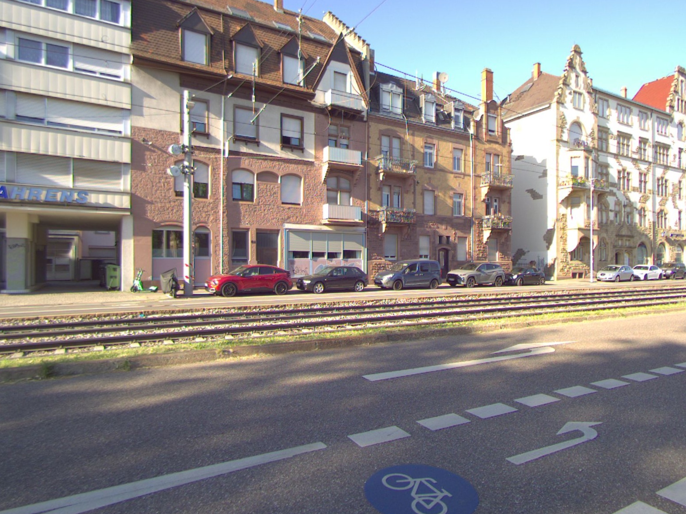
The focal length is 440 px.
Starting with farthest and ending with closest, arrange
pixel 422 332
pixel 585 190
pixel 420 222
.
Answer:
1. pixel 585 190
2. pixel 420 222
3. pixel 422 332

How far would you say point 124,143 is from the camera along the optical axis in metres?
23.3

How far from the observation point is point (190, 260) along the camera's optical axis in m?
24.9

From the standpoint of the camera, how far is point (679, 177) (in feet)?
173

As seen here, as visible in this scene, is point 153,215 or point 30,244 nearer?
point 153,215

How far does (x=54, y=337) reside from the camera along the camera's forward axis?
8732mm

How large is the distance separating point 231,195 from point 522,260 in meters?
30.0

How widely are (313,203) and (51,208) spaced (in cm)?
1413

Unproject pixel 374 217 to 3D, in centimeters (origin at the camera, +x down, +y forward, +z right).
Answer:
(-263, 3060, 224)

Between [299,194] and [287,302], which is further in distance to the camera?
[299,194]

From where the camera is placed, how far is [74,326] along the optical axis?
10243 mm

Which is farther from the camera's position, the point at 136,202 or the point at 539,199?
the point at 539,199

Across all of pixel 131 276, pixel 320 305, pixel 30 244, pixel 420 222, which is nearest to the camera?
pixel 320 305

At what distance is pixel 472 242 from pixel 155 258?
23573 mm

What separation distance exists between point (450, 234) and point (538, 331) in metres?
26.4

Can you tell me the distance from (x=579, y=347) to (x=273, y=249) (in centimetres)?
2192

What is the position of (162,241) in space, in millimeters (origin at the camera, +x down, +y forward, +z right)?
(-991, 29561, -12026)

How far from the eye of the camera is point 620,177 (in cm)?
4656

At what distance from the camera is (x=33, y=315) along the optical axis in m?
11.9

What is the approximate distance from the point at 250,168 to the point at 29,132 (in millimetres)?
10733

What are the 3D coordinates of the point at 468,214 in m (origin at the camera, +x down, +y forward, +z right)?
(-3.28, 35.24, 10.19)

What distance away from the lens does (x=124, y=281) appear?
76.7 feet

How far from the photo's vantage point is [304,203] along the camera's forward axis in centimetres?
2824
